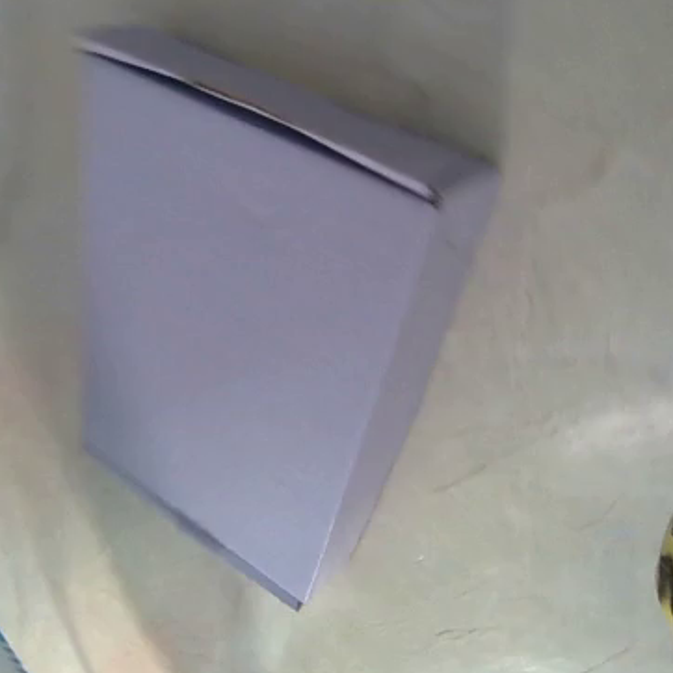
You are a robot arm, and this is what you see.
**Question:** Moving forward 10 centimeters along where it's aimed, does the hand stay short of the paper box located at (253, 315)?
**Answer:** Yes.

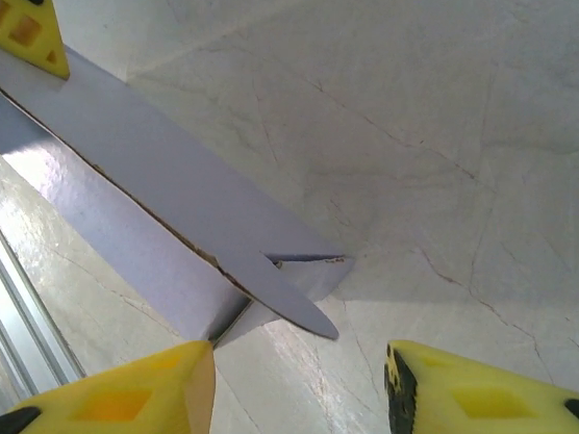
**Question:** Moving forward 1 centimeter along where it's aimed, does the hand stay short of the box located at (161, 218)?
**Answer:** Yes.

